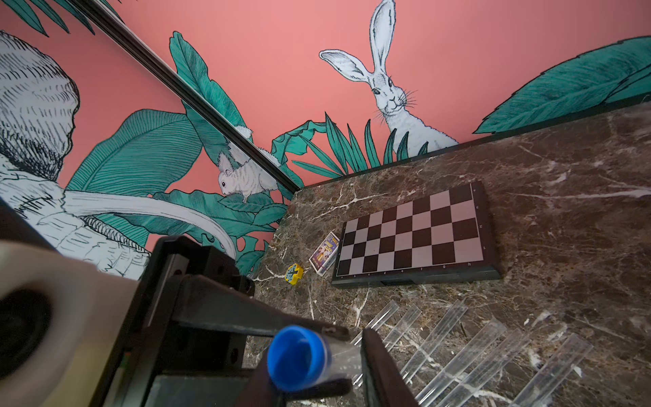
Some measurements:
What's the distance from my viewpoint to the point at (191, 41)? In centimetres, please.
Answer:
It's 58.2 cm away.
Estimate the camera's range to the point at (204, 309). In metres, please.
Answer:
That's 0.105 m.
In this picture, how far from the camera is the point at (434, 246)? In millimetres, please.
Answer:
Around 353 mm.
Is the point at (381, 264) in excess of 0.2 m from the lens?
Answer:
yep
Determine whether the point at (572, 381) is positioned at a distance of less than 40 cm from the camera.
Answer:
yep
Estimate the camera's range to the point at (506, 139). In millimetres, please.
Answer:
Looks like 400 mm.
